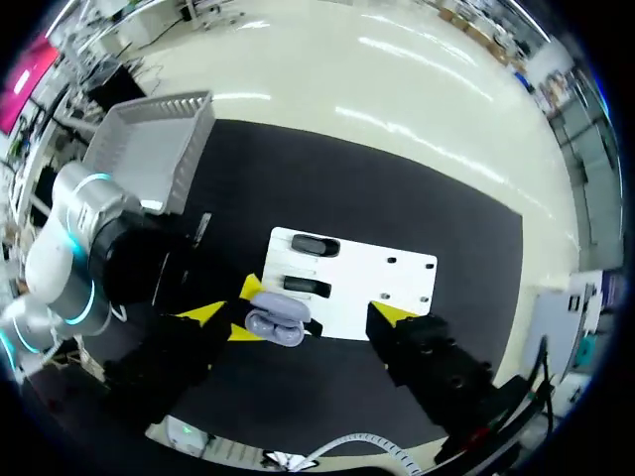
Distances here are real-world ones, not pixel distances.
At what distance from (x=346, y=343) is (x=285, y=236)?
202 millimetres

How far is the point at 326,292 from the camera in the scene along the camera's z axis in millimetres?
278

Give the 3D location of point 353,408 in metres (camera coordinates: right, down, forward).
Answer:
(0.090, 0.331, 0.282)

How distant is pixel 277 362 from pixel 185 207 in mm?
311

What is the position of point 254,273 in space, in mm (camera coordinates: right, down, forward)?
(-80, 65, 319)

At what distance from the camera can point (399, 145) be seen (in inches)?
17.05

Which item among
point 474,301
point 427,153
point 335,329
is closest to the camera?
point 335,329

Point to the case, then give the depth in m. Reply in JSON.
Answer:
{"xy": [276, 320], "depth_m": 0.157}

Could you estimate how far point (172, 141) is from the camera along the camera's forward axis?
355mm

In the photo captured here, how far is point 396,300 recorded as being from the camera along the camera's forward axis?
31.3 cm

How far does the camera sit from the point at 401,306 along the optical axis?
312mm

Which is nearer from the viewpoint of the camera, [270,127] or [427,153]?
[270,127]

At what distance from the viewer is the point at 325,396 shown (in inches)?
11.27

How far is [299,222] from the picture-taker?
0.335 m

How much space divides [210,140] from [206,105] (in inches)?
3.01

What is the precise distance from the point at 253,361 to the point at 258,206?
260 mm

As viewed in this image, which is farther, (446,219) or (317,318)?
(446,219)

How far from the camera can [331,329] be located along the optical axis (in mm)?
303
